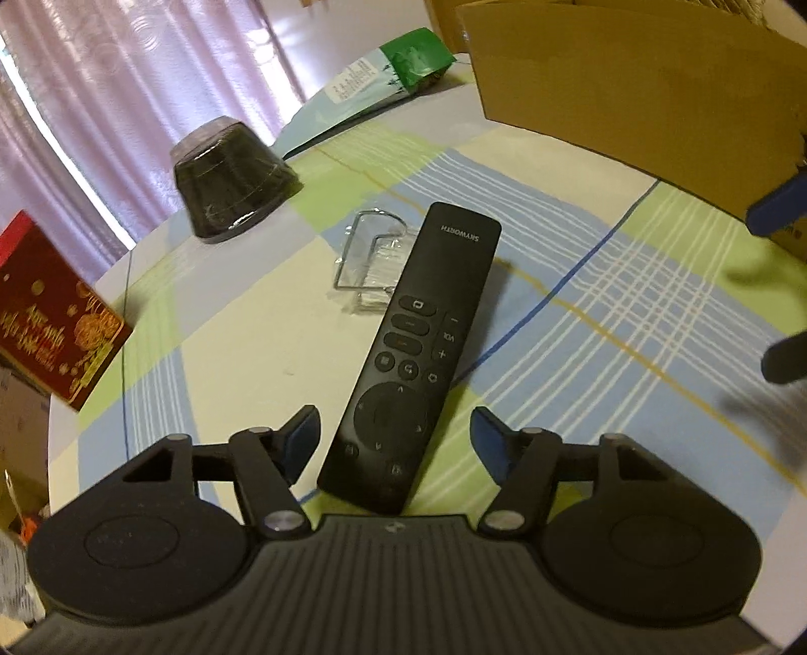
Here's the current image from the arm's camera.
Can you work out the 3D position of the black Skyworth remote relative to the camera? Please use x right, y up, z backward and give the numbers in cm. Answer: (-0.1, -3.8, -15.8)
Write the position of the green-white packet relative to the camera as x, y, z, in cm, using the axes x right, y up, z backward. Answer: (1.6, 33.3, -40.4)
